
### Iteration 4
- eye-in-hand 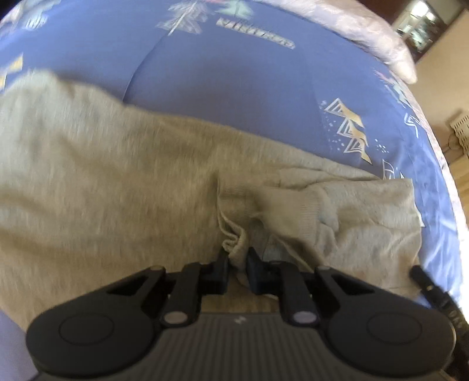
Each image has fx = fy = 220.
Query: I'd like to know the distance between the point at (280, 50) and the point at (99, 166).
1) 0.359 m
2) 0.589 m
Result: 1
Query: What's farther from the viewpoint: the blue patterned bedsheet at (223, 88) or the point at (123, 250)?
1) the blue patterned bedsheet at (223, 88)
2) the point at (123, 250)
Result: 1

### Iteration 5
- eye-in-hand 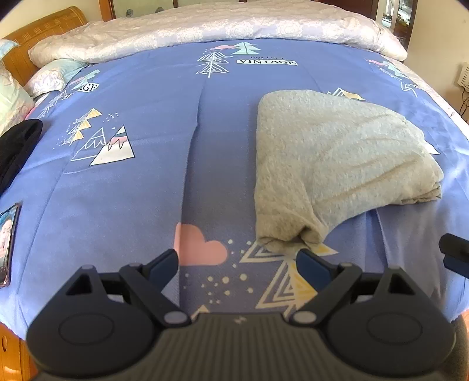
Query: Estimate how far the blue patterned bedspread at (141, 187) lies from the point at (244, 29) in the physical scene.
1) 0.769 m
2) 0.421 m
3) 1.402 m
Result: 1
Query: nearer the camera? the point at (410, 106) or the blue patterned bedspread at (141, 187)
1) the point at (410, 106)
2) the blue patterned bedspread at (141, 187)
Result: 2

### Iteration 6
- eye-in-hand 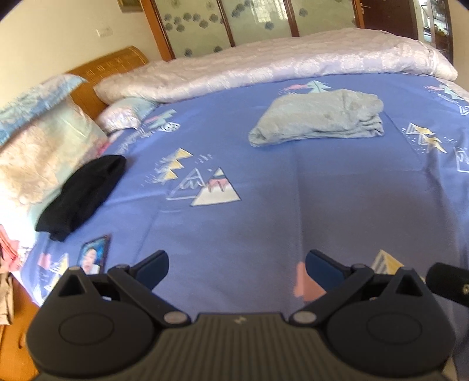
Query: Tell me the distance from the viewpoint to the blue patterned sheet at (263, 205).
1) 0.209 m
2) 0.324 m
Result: 2
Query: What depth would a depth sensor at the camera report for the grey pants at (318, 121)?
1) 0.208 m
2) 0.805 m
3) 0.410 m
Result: 3
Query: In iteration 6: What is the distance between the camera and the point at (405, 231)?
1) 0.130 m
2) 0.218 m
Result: 2
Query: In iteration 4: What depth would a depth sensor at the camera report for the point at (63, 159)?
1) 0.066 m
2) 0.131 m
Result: 2
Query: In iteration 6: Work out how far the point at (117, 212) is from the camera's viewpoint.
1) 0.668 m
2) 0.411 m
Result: 2
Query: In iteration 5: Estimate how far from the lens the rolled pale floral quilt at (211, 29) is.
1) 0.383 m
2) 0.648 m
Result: 2
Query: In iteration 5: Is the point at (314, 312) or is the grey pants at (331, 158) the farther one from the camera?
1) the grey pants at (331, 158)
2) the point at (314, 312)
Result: 1
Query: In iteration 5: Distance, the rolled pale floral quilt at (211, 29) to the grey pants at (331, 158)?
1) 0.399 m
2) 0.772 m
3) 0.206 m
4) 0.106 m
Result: 2
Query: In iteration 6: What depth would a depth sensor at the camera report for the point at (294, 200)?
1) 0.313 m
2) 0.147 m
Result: 1
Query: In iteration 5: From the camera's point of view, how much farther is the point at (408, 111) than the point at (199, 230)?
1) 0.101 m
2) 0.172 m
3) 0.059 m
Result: 2
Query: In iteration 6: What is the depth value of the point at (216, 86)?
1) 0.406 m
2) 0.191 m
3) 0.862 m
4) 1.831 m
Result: 3
